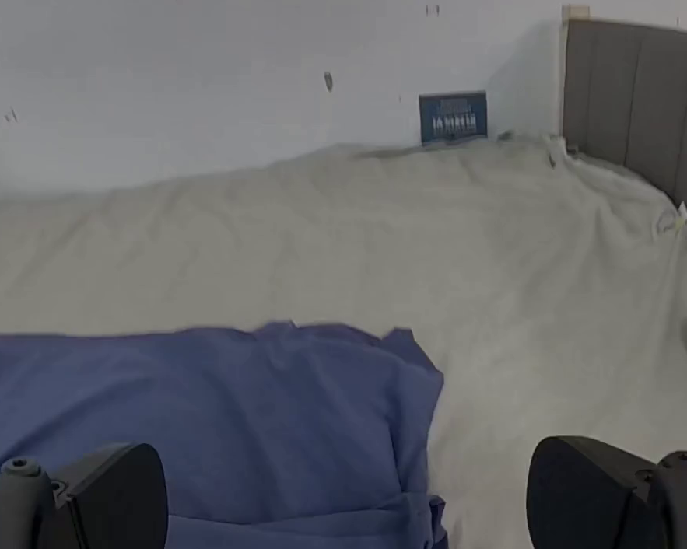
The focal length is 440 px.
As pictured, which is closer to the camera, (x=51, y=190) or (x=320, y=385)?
(x=320, y=385)

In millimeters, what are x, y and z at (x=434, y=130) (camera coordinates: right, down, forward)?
(238, -375, 1096)

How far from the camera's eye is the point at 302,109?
1.07 meters

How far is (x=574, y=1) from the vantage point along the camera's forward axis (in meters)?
0.89

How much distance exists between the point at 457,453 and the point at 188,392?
0.905 ft

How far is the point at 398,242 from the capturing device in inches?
25.33

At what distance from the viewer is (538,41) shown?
95.8 centimetres

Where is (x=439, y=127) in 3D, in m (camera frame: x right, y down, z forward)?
(0.252, -0.383, 1.091)

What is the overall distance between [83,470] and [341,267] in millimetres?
535

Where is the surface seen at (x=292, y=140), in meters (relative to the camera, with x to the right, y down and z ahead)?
(-0.135, -0.349, 1.113)

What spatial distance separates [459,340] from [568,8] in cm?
90.8

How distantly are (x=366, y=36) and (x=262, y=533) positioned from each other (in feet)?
3.38

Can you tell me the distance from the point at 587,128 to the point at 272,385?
838 mm

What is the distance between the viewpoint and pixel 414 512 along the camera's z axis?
305 mm

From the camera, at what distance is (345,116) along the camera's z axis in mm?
1081

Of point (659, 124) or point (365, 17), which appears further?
point (365, 17)

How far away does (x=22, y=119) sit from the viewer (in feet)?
3.46

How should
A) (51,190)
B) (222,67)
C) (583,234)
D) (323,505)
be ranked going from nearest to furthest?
(323,505) < (583,234) < (222,67) < (51,190)

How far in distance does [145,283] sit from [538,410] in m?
0.56

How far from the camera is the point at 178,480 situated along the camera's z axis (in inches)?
14.09

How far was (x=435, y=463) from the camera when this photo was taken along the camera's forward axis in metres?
0.35

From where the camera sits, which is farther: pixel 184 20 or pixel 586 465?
pixel 184 20

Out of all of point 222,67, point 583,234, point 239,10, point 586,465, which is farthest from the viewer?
point 222,67
